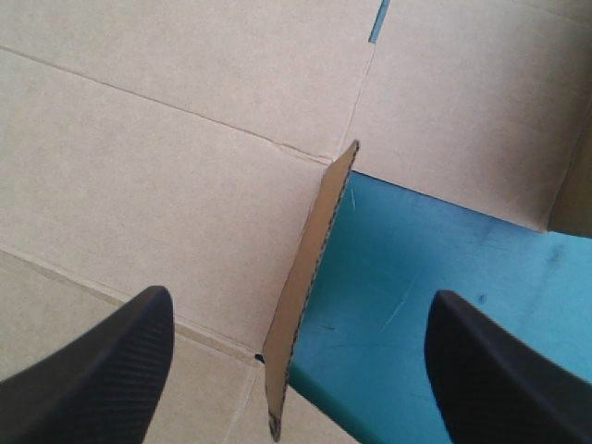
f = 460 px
Question: Please determine how far apart the surface at column 268, row 413 and the surface at column 30, row 126 are. No need to be exact.
Answer: 0.20 m

Question: Please determine how far apart the surface at column 294, row 149 and the surface at column 123, row 282 are. No need to be exact.
Answer: 0.11 m

Question: Please determine how far apart the surface at column 493, row 97 and the surface at column 250, row 61 are. No need to be exact.
Answer: 0.12 m

Question: the depth at the surface at column 294, row 149? No need to be exact.
Answer: 0.23 m

